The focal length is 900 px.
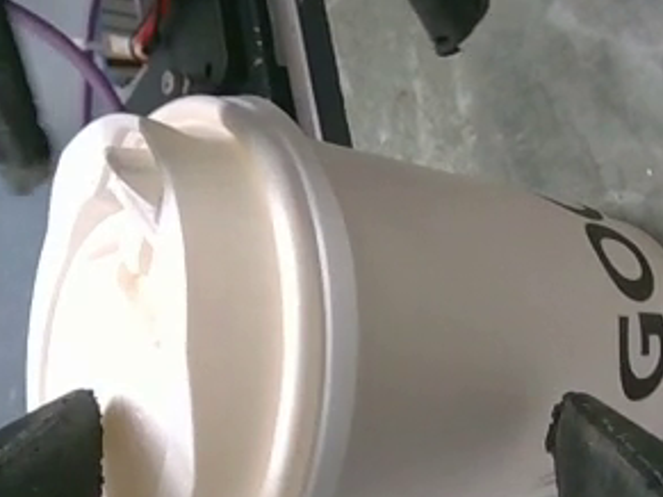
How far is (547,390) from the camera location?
156mm

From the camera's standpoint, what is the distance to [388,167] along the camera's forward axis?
154 mm

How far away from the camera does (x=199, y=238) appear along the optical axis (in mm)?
122

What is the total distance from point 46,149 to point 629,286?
0.378ft

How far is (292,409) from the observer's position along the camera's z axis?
119mm

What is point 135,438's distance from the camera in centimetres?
13.5

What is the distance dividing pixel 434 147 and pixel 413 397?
0.15 m

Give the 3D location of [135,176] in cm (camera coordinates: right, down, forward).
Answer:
(-2.8, -1.0, 13.1)

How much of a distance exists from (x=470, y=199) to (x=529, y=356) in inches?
1.18

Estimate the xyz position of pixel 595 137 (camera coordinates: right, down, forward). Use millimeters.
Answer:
(65, -27, 220)

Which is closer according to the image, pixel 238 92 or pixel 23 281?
pixel 238 92

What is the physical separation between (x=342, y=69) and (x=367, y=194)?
0.596 ft

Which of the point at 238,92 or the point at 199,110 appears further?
the point at 238,92

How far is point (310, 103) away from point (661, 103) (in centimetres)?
15.4

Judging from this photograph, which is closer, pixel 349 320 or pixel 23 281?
pixel 349 320

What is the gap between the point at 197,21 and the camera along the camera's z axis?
378 millimetres

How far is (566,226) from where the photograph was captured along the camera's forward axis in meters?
0.18

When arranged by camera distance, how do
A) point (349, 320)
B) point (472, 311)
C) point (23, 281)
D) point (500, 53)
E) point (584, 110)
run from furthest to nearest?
point (23, 281)
point (500, 53)
point (584, 110)
point (472, 311)
point (349, 320)

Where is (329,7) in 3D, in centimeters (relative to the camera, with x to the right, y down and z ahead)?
(-0.1, -8.4, 32.0)

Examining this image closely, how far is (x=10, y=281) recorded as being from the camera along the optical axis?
2.101ft

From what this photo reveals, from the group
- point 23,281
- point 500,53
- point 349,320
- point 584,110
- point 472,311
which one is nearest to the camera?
point 349,320

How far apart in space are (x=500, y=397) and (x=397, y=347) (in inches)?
1.04

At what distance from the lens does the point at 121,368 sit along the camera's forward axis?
0.14 m
